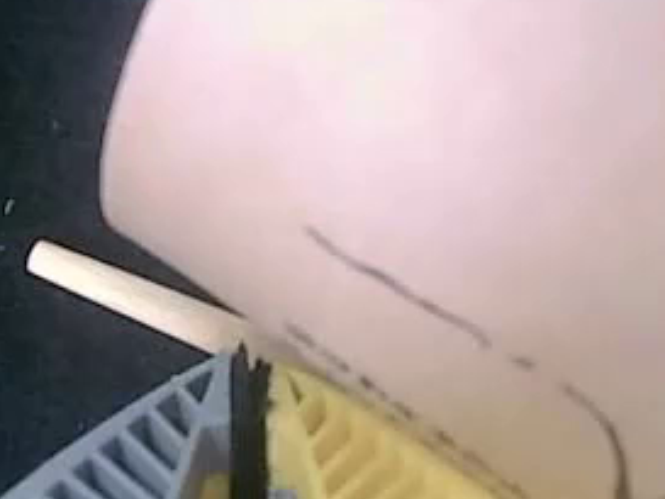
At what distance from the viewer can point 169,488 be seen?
10.9 cm

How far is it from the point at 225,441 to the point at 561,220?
0.052 meters

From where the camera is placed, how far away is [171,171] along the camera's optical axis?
104mm

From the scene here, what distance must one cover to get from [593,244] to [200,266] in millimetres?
44

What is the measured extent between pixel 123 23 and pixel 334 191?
57mm

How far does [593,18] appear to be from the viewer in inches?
3.18

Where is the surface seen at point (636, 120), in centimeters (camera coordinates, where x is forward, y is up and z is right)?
(8.0, 0.9, 2.2)

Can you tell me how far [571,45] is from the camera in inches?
3.19

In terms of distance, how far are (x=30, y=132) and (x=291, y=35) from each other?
0.186 feet

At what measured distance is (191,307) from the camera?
0.440ft

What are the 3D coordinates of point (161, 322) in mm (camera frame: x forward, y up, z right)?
(134, -9, -21)

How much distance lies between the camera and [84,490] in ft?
0.349

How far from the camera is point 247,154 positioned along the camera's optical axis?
9.9 cm

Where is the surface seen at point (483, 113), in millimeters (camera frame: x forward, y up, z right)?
(83, 10, 11)

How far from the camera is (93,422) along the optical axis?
134 mm

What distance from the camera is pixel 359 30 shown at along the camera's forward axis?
0.087m
